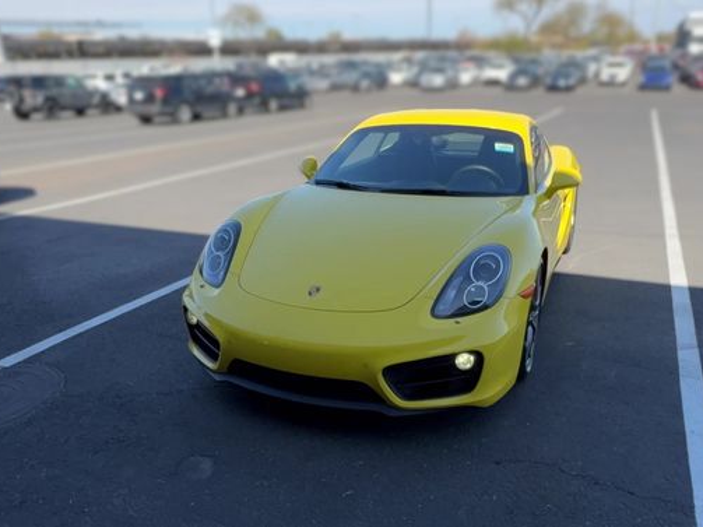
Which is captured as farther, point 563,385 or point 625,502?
point 563,385

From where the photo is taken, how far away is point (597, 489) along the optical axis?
2669mm

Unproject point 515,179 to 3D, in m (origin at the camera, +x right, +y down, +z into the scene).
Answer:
(1.05, -0.54, 4.05)

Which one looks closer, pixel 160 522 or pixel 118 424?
pixel 160 522

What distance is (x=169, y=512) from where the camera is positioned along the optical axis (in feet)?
8.68

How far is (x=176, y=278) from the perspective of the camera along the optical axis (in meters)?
5.47

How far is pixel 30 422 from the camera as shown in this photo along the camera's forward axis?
332 centimetres

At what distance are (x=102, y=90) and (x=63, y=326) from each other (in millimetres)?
24415

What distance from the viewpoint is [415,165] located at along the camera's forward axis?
4.26 metres

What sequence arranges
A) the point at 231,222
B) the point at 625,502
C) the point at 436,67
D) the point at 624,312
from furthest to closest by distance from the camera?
1. the point at 436,67
2. the point at 624,312
3. the point at 231,222
4. the point at 625,502

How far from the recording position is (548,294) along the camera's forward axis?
4.88 m

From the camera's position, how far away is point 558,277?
17.3 ft

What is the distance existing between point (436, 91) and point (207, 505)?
3518 centimetres

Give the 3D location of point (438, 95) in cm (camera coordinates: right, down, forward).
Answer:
(435, -839, 3168)

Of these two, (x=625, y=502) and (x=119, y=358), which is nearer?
(x=625, y=502)

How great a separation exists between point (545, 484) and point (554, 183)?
2.10 m

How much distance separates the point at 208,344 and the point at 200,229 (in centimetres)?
405

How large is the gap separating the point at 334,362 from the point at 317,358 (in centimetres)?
8

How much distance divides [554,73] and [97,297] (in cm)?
3151

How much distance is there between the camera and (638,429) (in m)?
3.08

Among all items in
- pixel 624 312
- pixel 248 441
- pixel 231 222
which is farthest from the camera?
pixel 624 312

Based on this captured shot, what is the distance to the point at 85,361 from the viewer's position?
397cm

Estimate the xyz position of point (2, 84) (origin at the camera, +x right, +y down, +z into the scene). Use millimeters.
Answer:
(-18565, -9529, 34884)
